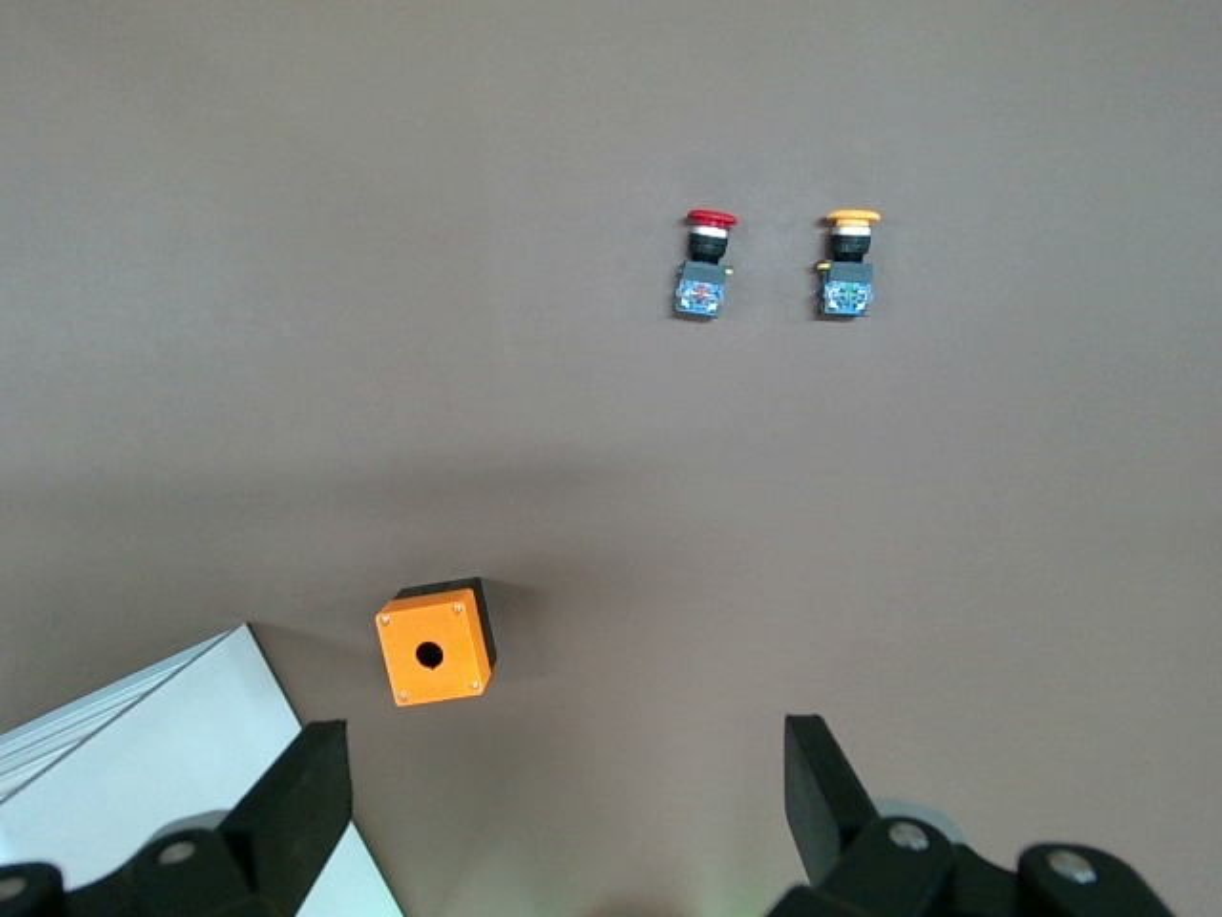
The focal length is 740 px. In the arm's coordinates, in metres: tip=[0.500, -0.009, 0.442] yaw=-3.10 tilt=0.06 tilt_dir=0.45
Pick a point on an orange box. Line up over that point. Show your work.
Orange box: pixel (434, 631)
Going straight down, the gripper lands at: (628, 457)
Offset right in the image ≈ -0.148 m
Offset up in the image ≈ -0.126 m
Image right, in the arm's axes = (cos(yaw), sin(yaw)) = (cos(-3.10), sin(-3.10)) = (-0.999, -0.042)
Image up, in the arm's axes = (-sin(yaw), cos(yaw)) = (0.042, -0.999)
Move = offset right * image right + offset up * image up = -0.148 * (-0.999, -0.042) + (-0.126) * (0.042, -0.999) = (0.143, 0.132) m
Goal = tip + move = (0.500, -0.009) + (0.143, 0.132) = (0.643, 0.123) m
Distance to move = sqrt(0.143^2 + 0.132^2) = 0.195 m
Lined up to begin with (within 0.02 m)? 0.195 >= 0.02, so no
